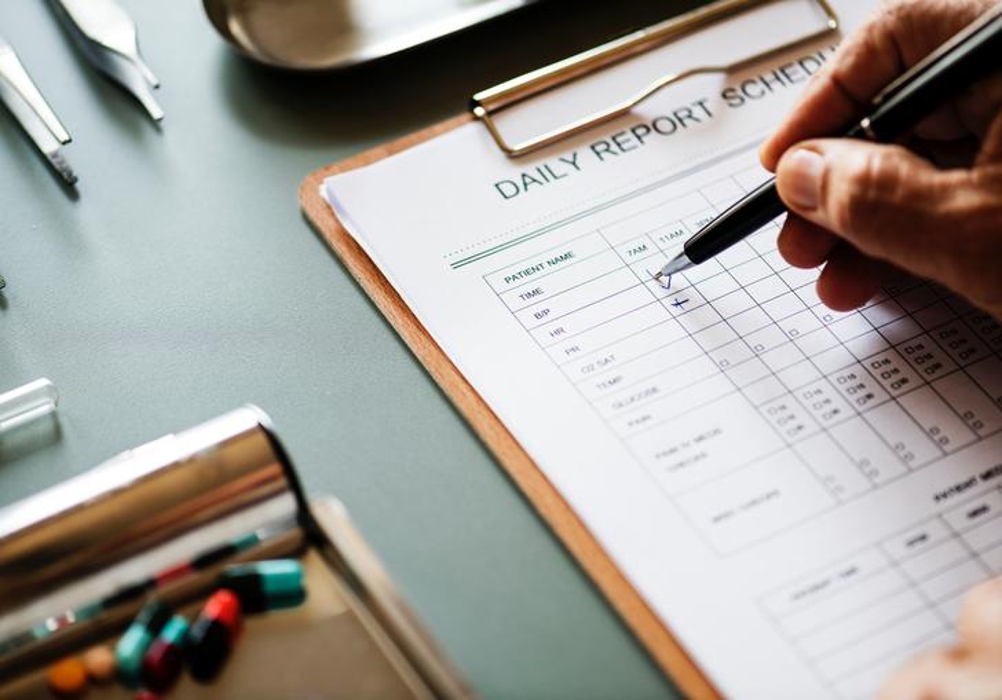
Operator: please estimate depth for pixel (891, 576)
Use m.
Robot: Maybe 0.331 m.
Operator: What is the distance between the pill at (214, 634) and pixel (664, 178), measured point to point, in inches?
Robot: roughly 6.7 in
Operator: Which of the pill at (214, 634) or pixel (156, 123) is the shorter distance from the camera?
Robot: The pill at (214, 634), it seems.
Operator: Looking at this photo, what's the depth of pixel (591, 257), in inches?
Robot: Maybe 15.4 in.
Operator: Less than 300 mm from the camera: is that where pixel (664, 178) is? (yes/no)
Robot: no
